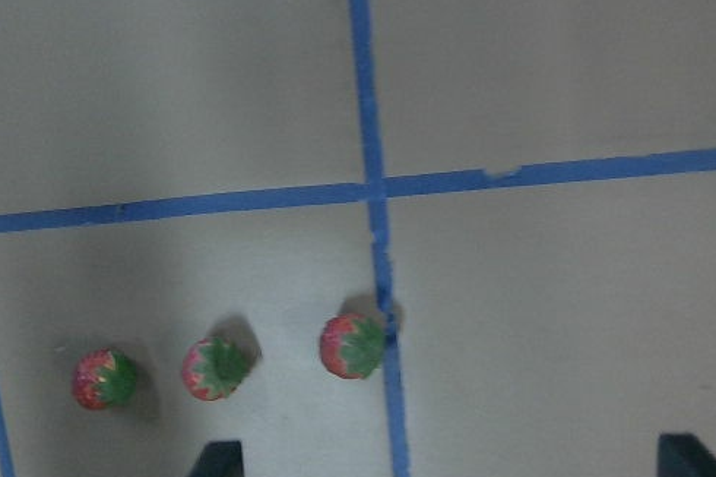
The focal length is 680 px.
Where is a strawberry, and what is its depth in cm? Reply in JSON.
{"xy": [352, 337], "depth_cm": 31.7}
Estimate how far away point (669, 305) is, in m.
0.32
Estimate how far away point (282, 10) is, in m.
0.33
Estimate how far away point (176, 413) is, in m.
0.37
